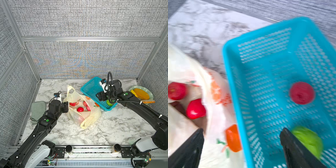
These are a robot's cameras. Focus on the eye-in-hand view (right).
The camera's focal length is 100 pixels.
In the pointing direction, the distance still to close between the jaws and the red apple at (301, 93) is 15.7 cm.
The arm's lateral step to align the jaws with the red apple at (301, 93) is 15.5 cm right.
